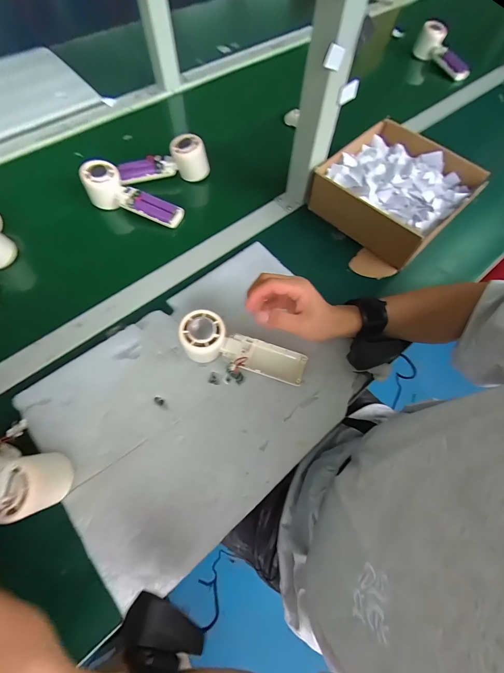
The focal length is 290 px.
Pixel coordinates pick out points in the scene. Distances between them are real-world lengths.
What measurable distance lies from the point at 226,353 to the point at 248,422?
0.090 m

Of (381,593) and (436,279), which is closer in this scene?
(381,593)

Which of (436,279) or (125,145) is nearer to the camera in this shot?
(125,145)

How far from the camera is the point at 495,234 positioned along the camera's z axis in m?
1.329

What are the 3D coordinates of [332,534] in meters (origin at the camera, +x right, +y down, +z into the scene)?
(0.083, 0.204, 0.304)

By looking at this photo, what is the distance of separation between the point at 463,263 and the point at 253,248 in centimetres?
138.8

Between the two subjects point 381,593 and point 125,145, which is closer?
point 381,593

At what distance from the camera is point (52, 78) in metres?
0.657

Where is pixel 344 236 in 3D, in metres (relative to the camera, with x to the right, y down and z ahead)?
(0.156, -0.170, 0.495)

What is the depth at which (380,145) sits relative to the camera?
512mm

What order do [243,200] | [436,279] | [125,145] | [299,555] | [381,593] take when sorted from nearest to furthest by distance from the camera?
[381,593]
[299,555]
[243,200]
[125,145]
[436,279]

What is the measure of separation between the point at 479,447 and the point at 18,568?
490 millimetres

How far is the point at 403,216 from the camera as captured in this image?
1.455ft

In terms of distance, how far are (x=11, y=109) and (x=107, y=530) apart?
2.803ft

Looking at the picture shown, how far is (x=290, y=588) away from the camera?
0.412 metres

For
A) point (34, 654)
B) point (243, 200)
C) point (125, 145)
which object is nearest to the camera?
point (34, 654)

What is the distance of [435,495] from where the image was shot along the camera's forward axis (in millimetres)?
228

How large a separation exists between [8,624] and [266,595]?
1.403 feet

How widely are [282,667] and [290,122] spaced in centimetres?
95.7

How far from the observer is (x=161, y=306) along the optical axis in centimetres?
42.4

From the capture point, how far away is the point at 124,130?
2.057 ft

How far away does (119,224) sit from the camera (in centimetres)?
53.8

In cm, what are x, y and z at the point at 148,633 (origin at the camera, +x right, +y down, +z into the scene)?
(-7.8, 22.5, 22.2)
